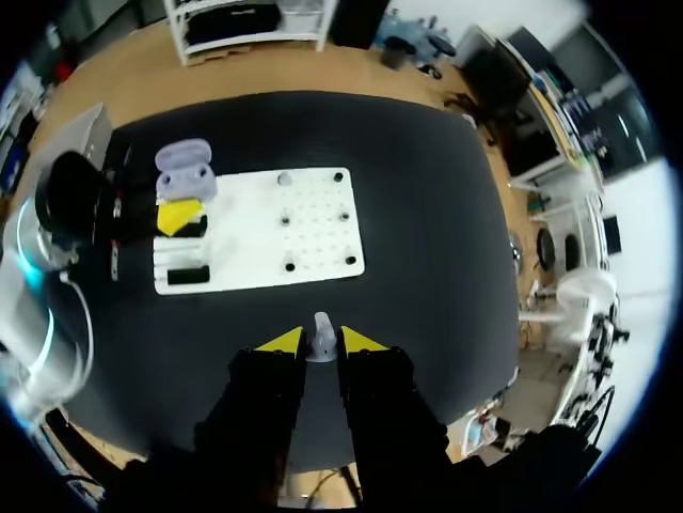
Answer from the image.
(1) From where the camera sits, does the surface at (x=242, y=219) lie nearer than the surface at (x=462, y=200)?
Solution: Yes.
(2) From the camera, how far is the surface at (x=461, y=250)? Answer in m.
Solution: Around 0.355 m.
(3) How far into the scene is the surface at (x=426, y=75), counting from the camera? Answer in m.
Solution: Around 1.527 m.
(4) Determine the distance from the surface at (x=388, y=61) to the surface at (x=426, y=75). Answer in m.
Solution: Around 0.440 m.
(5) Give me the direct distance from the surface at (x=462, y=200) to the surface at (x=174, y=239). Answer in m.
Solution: Around 0.492 m.
